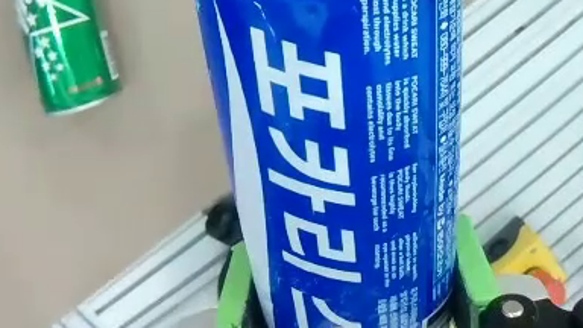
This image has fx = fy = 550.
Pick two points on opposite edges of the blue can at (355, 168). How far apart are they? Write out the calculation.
Physical size ≈ 4.4 cm
Edge pixels: (233, 174), (457, 163)
Size in the image = √((457 - 233)² + (174 - 163)²) = 224 px
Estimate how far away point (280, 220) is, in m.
0.10
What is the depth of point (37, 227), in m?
0.35
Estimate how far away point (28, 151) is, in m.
0.34
